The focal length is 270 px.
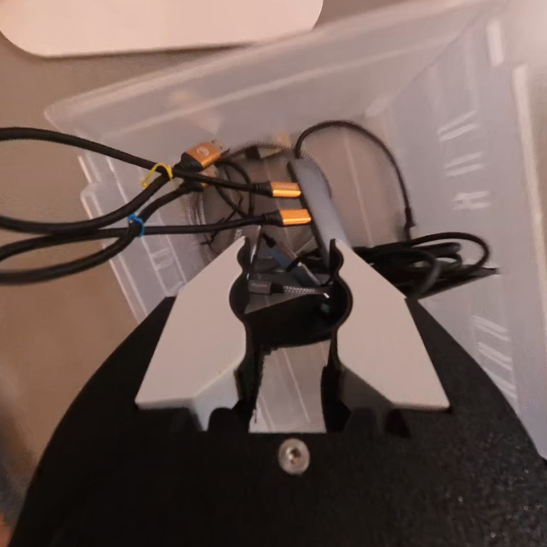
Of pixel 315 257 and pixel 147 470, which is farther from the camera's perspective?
pixel 315 257

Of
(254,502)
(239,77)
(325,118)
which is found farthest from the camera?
(325,118)

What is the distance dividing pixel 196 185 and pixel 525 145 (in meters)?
0.181

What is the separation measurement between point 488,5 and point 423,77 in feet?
0.164

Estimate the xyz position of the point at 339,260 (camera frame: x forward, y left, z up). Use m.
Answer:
(0.115, -0.029, 0.006)

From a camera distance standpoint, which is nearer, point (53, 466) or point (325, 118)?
point (53, 466)

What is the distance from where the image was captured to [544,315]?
0.145 meters

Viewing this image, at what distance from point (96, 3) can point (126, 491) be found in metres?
0.280

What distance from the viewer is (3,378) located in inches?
9.74

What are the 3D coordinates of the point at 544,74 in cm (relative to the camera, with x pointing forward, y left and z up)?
(21.1, -23.1, 17.1)

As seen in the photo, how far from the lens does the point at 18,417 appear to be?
0.256 meters

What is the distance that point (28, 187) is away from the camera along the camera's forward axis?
8.51 inches

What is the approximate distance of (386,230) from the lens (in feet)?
0.761

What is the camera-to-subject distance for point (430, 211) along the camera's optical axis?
0.666ft

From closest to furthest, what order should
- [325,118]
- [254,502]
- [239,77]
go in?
[254,502]
[239,77]
[325,118]

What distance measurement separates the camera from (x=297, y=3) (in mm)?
193

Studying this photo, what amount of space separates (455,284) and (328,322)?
0.087m

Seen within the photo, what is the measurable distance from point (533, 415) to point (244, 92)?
0.893 feet

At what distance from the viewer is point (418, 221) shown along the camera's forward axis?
0.222 metres

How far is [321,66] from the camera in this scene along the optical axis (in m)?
0.136

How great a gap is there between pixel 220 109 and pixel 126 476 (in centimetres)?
16.5

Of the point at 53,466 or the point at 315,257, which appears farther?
the point at 315,257

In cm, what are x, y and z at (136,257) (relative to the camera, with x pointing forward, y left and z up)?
(14.1, 6.8, 0.9)
